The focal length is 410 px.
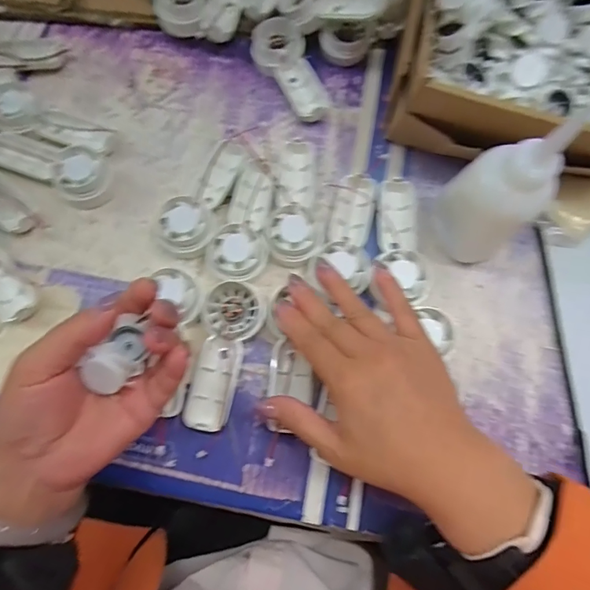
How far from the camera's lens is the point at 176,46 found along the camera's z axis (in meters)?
0.413

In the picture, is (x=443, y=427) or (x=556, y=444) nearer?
(x=443, y=427)

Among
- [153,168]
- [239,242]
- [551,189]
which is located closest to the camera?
[551,189]

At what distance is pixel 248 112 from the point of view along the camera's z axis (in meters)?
0.394

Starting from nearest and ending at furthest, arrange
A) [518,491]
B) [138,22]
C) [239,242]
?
[518,491], [239,242], [138,22]

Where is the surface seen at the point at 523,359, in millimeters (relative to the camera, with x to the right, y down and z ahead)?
(181, 51, 329)

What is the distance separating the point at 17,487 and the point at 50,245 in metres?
0.199

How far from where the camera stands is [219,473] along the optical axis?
297mm

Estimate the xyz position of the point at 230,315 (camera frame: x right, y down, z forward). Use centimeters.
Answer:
(-4.9, 1.6, 31.2)

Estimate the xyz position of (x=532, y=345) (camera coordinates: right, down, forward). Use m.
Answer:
(0.190, 0.041, 0.331)

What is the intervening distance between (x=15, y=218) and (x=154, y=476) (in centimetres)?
23.9

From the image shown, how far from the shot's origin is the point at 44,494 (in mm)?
225

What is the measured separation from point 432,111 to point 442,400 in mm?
207

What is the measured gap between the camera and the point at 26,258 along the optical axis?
33.6cm

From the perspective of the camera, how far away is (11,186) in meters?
0.332

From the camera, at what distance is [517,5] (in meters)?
0.310

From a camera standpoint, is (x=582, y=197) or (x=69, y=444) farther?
(x=582, y=197)

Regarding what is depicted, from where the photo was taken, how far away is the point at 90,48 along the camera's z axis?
1.347ft

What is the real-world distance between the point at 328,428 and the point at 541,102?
276 mm

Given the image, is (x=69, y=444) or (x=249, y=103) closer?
(x=69, y=444)

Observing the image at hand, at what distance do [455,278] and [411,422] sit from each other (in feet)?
0.543

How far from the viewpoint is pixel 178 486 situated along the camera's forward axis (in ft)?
0.990

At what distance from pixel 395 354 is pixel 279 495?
13.6 centimetres
